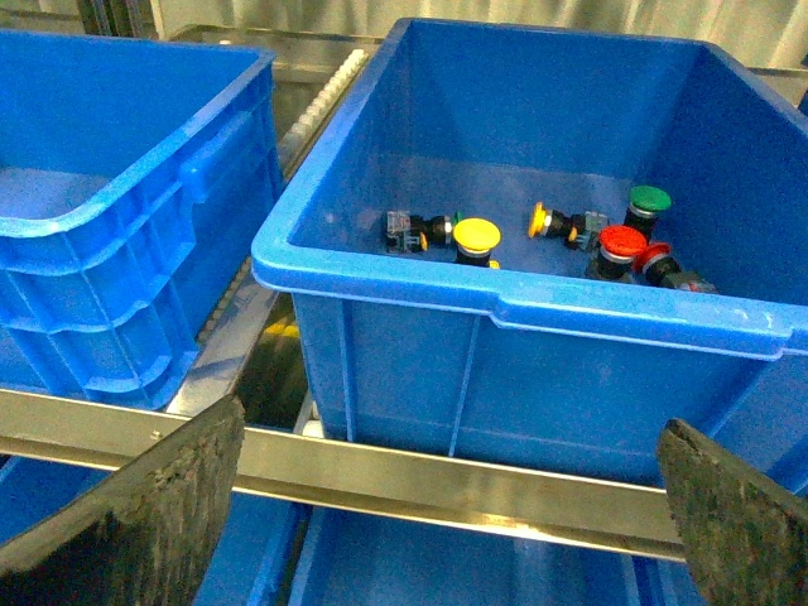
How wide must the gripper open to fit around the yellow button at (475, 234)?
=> 3.9cm
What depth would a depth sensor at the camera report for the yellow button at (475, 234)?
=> 43.1cm
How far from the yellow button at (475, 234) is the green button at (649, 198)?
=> 19.8cm
